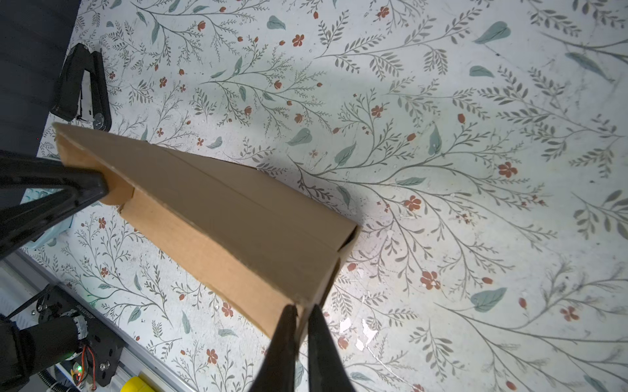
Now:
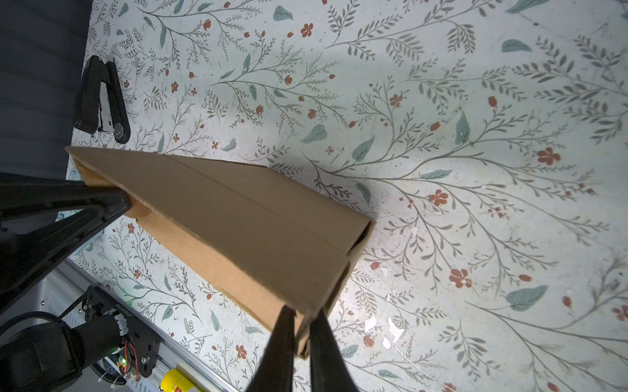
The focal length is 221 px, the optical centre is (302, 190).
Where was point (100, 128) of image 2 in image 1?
[79, 117]
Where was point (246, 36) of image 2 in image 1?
[239, 40]
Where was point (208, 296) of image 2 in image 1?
[181, 296]
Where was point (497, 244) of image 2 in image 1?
[463, 248]
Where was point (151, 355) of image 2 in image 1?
[111, 361]
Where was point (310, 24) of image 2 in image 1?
[301, 36]
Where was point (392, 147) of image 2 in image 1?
[371, 154]
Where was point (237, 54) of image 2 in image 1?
[229, 56]
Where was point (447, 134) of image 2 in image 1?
[422, 144]
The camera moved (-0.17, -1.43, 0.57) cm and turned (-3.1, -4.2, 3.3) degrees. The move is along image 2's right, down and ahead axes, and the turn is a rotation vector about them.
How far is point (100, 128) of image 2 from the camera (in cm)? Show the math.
In image 1: (79, 117)
Lens distortion: small
Corrected for the turn = (79, 117) rotated by (3.1, 4.2, -3.3) degrees = (102, 121)
Parallax in y = 121 - 128 = -7 px, too small to triangulate
Depth ≈ 37.7 cm
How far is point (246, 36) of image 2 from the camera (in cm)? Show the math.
In image 1: (239, 40)
Lens distortion: small, but non-square pixels can throw off triangulation
Depth ≈ 31.4 cm
